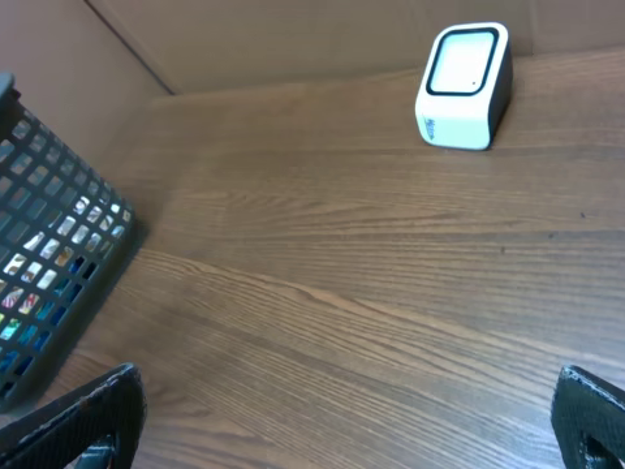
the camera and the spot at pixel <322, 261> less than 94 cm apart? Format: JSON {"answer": true}
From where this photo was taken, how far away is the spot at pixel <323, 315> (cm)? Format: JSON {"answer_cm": 46.4}
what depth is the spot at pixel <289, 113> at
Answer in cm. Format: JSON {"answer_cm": 72.6}
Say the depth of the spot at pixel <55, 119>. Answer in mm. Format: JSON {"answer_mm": 974}
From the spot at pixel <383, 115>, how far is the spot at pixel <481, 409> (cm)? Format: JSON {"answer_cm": 41.5}
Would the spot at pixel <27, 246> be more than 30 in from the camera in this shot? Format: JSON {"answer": false}
